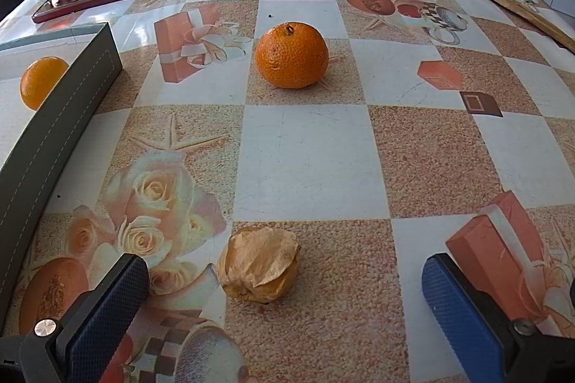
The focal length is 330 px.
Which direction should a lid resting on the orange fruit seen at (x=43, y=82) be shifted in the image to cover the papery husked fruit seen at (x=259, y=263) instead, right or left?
Right
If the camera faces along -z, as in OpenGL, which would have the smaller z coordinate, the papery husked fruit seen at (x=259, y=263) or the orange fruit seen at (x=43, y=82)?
The orange fruit
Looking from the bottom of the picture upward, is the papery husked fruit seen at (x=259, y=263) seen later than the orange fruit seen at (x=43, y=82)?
No
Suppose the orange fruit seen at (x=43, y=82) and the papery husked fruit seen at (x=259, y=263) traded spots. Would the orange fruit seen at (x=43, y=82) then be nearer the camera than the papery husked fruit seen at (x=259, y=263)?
Yes
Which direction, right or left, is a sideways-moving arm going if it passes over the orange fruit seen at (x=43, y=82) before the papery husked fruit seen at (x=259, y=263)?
Right
